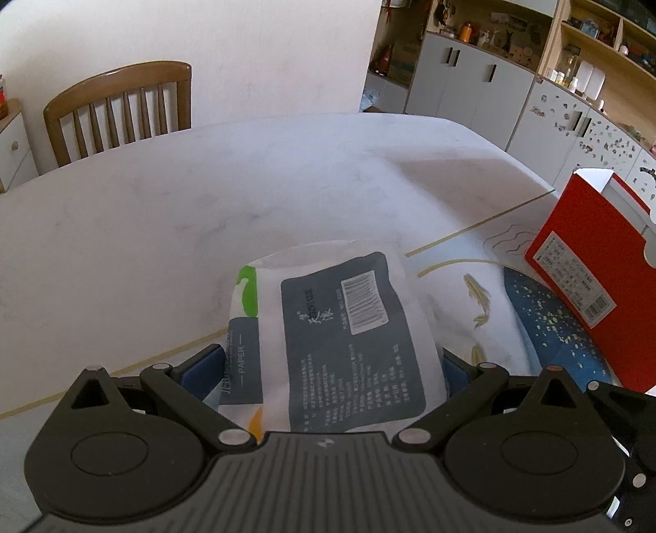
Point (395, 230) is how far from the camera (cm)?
around 25.7 cm

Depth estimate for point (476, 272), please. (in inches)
around 9.4 in

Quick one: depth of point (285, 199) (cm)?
around 26.2 cm

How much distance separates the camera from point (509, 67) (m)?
around 1.439 m

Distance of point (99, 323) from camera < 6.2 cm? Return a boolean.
false

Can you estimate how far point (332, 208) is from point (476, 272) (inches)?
around 5.4 in

